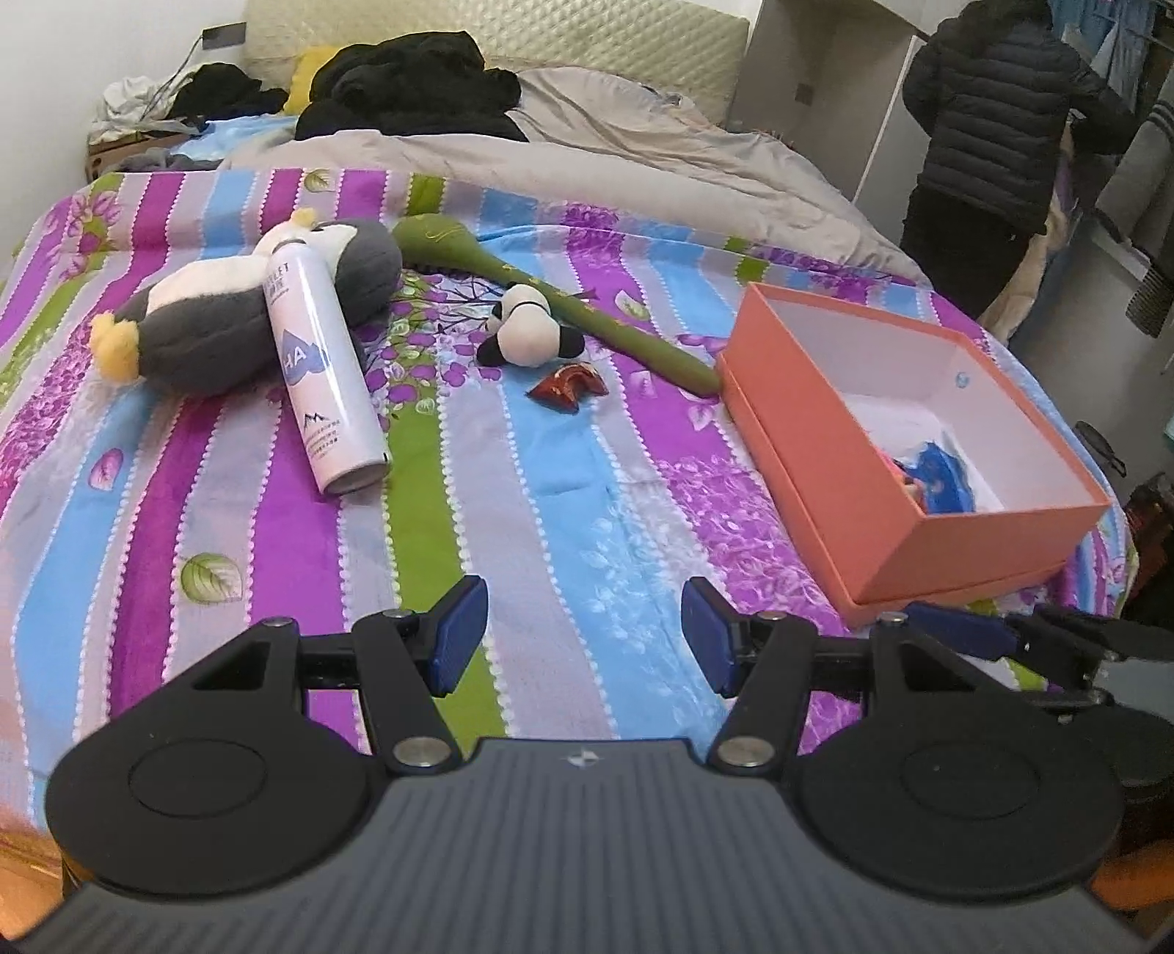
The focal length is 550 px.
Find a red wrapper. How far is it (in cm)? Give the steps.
Pixel: (569, 385)
Edge pixels: (541, 404), (597, 372)
Span in the image = sqrt((597 - 541)**2 + (404 - 372)**2) = 64 px
True span ~ 6.3 cm
Depth = focal length * true span / span in the image = 550 * 6.3 / 64 = 54.1 cm
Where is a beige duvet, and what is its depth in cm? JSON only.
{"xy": [587, 161], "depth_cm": 78.8}
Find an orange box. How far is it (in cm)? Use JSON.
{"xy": [844, 470], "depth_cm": 37.1}
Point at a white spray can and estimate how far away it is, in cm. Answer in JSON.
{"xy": [319, 367], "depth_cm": 37.5}
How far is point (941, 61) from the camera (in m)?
0.843
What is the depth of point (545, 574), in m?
0.375
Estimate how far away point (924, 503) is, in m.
0.475
